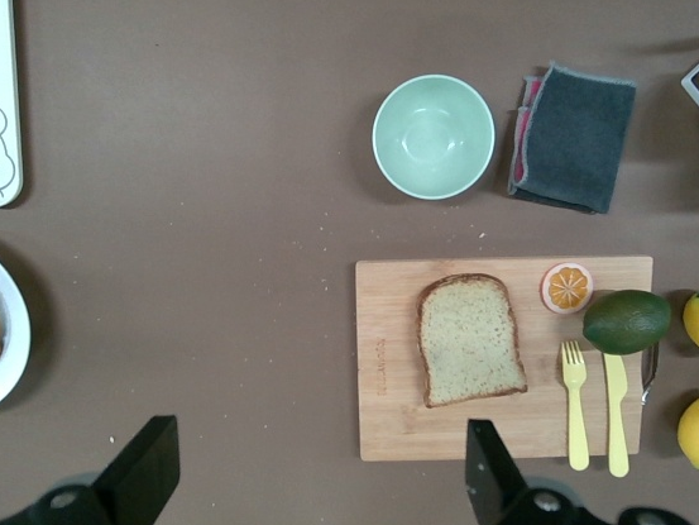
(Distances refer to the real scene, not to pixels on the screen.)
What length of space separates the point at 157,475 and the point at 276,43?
1.574 ft

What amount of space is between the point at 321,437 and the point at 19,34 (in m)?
0.561

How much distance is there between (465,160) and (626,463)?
40.3 cm

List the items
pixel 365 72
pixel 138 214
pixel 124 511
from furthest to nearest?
pixel 138 214 > pixel 365 72 > pixel 124 511

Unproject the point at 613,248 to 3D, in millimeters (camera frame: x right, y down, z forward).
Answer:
(298, -16, 542)

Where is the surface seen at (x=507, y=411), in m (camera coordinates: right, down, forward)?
(0.184, 0.174, 0.568)

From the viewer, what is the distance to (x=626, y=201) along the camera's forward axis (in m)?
0.533

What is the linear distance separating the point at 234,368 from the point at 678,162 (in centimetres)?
55.3

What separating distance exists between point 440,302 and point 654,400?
0.968 feet

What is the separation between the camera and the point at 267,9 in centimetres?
51.1

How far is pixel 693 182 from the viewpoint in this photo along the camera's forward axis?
20.76 inches

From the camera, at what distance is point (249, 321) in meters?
0.570

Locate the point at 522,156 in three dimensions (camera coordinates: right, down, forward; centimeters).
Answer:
(17.9, -11.0, 49.8)

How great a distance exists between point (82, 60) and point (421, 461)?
1.961ft

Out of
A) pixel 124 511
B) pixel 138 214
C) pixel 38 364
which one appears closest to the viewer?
pixel 124 511

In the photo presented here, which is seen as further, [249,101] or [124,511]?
[249,101]

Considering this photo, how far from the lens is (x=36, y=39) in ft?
1.716

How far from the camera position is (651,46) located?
0.505 m

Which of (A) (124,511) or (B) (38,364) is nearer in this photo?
(A) (124,511)

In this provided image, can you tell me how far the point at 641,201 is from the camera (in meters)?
0.533

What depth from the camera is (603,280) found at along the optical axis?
0.534 meters

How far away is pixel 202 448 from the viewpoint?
1.968ft

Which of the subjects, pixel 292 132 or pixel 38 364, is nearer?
pixel 292 132
